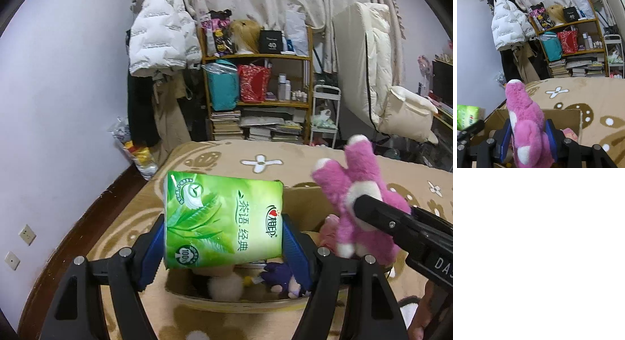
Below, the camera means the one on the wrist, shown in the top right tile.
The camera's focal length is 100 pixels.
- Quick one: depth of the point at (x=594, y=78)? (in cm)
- 48.2 centimetres.
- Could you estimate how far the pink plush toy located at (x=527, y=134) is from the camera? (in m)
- 0.080 metres.
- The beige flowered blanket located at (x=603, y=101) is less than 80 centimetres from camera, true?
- Yes.
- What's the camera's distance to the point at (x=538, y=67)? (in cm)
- 127.1 centimetres.
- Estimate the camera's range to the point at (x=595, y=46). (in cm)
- 96.7 centimetres.
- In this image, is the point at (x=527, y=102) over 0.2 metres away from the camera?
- No.
